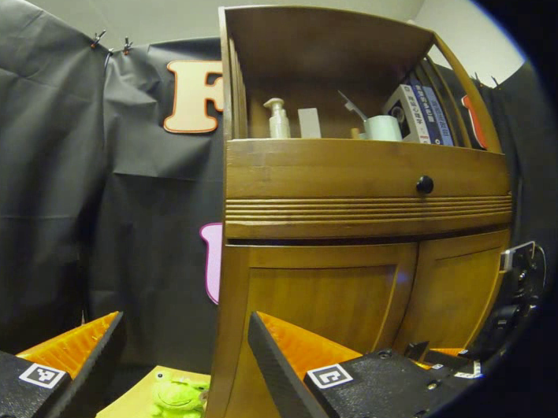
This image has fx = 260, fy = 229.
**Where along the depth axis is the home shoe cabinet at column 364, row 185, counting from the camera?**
~33.0 centimeters

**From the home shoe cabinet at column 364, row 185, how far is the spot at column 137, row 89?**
~77.5 centimeters

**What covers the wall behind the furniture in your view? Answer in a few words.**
Black sheeting

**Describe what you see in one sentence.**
A brown cabinet with an open upper shelf holding a pump bottle, a light-coloured cup and some books or boxes stands in front of black sheeting, with gripper fingers in the foreground.

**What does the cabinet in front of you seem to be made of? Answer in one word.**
Wood

